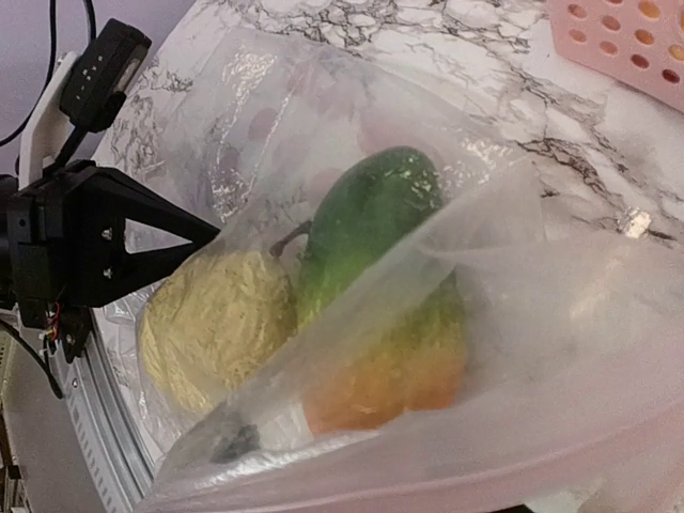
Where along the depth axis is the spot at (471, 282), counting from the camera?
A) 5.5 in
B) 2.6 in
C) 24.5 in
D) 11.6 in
A
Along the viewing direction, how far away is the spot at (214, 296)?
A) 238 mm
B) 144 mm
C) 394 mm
B
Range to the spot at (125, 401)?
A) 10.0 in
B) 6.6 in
A
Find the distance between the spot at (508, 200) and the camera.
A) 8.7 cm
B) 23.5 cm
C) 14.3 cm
C
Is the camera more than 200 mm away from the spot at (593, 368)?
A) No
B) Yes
A
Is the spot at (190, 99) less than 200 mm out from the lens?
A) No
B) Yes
A
